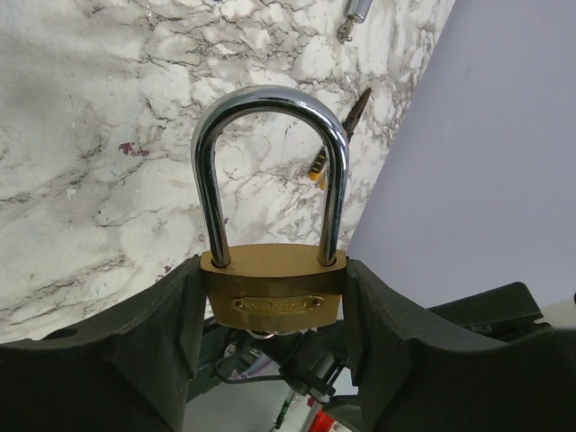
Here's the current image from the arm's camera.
The span of the brass padlock from edge to edge is 4.6 centimetres.
The picture puts the brass padlock at a depth of 12.7 centimetres.
